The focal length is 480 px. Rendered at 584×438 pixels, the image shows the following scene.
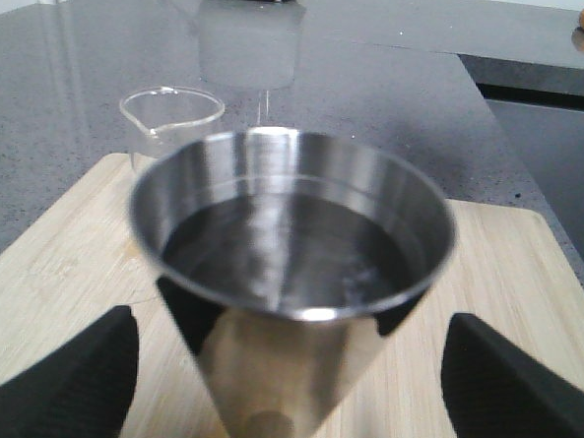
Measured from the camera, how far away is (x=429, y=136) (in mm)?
437

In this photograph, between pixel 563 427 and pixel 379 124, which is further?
pixel 379 124

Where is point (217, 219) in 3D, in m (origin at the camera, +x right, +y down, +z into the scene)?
(-0.014, 0.000, 0.093)

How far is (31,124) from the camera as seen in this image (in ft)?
1.26

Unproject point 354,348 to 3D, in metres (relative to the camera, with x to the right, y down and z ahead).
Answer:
(0.010, 0.020, 0.077)

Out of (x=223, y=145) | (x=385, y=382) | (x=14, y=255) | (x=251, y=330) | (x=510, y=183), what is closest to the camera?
(x=251, y=330)

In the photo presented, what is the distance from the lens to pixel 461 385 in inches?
3.97

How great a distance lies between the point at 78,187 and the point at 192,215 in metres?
0.22

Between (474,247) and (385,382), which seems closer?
(385,382)

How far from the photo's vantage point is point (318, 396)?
0.09 m

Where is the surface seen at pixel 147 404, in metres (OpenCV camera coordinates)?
(-0.050, 0.064, 0.171)

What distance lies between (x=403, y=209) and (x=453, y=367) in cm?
3.9

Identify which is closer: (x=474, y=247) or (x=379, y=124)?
(x=474, y=247)

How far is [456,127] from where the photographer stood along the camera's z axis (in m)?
0.46

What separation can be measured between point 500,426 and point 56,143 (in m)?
0.36

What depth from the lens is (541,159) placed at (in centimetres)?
74.7

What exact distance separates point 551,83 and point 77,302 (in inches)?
27.84

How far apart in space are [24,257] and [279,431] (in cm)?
17.4

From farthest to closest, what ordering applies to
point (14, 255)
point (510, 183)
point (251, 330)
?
point (510, 183), point (14, 255), point (251, 330)

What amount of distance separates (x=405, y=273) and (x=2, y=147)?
0.35 meters

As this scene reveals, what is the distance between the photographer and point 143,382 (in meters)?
0.18

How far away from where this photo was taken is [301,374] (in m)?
0.08

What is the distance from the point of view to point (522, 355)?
8.9cm
